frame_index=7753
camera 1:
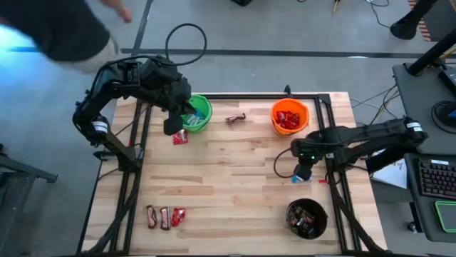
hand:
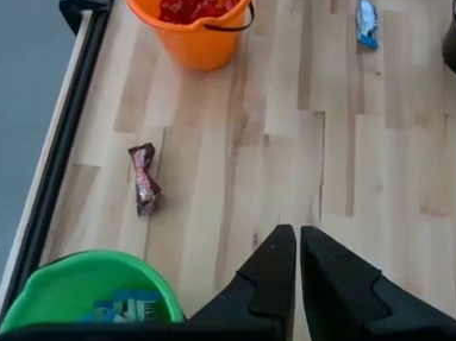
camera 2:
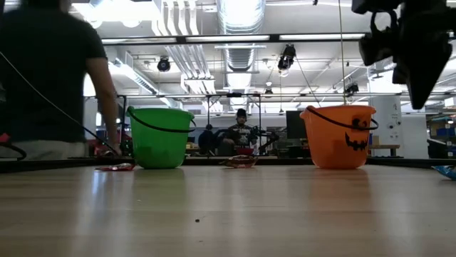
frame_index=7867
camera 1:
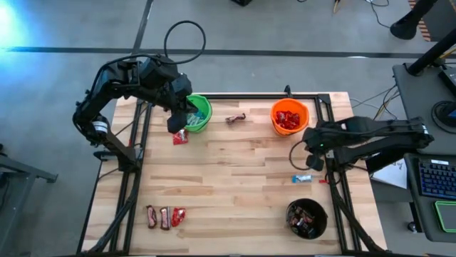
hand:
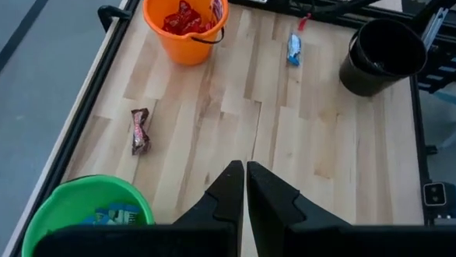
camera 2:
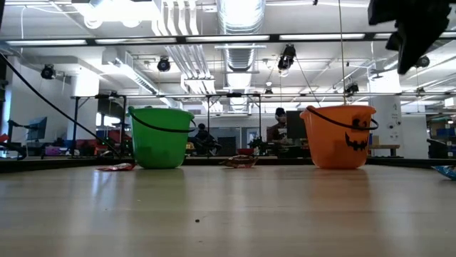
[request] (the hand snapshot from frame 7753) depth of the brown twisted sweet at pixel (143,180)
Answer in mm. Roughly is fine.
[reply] Approximately 516 mm.
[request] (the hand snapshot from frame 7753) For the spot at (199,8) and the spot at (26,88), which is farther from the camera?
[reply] The spot at (26,88).
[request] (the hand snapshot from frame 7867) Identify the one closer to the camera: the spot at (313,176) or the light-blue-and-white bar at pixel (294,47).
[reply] The spot at (313,176).
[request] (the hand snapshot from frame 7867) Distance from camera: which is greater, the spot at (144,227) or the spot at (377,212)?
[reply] The spot at (377,212).
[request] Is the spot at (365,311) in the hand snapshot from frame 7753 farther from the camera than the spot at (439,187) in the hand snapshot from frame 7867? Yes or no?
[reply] No.
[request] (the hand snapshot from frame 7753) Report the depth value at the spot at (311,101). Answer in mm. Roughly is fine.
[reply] Approximately 565 mm.
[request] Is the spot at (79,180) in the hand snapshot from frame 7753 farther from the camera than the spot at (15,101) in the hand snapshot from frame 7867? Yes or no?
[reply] No.
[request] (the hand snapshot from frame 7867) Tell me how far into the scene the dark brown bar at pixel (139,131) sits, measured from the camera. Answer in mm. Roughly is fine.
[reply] Approximately 497 mm.
